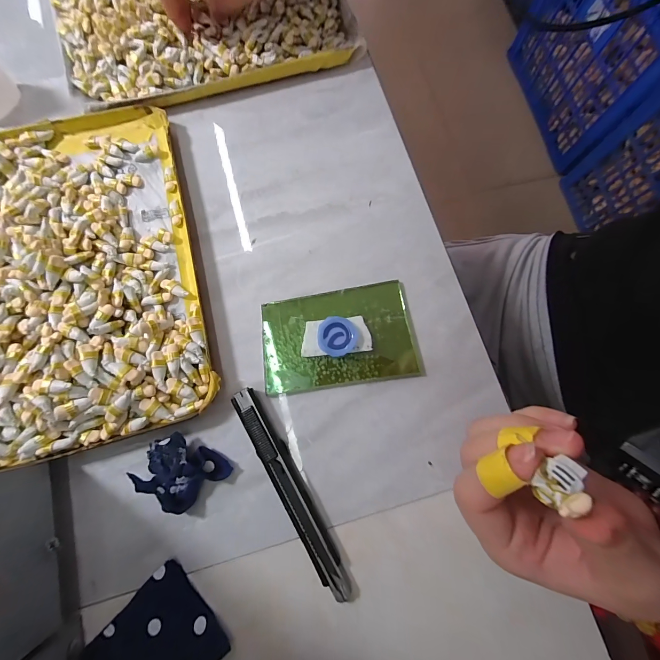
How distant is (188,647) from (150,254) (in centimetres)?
24.3

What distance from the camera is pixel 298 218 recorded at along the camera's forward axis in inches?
9.35

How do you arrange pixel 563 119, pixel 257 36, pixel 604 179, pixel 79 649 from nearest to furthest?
pixel 79 649, pixel 257 36, pixel 604 179, pixel 563 119

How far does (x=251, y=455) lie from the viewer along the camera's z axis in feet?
0.645

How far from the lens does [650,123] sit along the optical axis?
2.658ft

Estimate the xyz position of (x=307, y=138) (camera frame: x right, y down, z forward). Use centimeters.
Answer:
(-1.8, -15.9, 25.4)

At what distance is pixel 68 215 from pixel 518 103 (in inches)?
55.06

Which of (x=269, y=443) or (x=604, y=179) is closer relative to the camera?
(x=269, y=443)

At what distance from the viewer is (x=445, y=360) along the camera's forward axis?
21.4 cm

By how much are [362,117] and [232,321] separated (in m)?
0.207

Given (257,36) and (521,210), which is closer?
(257,36)

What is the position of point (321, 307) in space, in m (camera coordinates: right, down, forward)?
(-0.006, -0.016, 0.218)

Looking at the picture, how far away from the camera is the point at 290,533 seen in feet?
0.618

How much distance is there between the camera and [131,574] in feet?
0.598

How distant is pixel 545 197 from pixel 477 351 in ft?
4.004

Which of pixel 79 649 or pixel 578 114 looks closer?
pixel 79 649

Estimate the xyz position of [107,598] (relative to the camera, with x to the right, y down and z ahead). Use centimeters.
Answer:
(-13.0, 15.7, 17.9)

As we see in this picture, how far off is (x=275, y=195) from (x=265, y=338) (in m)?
0.116

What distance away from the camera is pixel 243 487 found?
19.4 cm

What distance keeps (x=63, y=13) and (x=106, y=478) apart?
1.213ft

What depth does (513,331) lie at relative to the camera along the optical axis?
343mm

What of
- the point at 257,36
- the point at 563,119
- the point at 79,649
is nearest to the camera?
the point at 79,649

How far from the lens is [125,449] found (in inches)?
7.83
